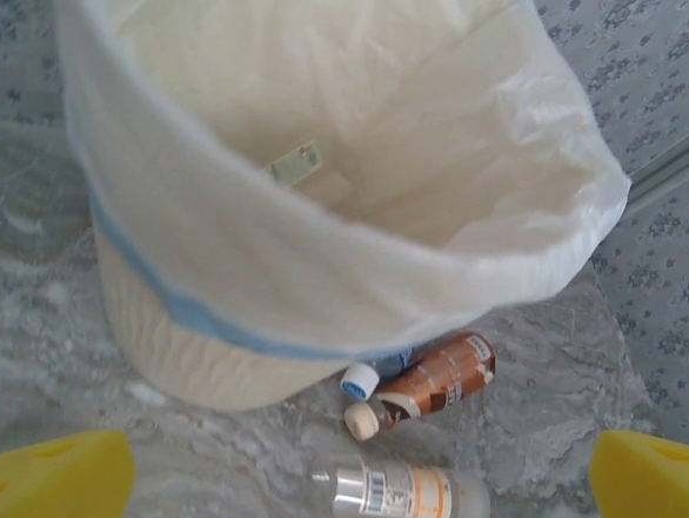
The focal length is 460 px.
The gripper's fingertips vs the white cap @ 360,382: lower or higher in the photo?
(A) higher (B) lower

(B)

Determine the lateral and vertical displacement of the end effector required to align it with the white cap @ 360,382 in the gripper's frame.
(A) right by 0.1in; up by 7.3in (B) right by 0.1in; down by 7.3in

(B)

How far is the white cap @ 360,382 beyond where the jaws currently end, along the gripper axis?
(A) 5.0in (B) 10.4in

(B)

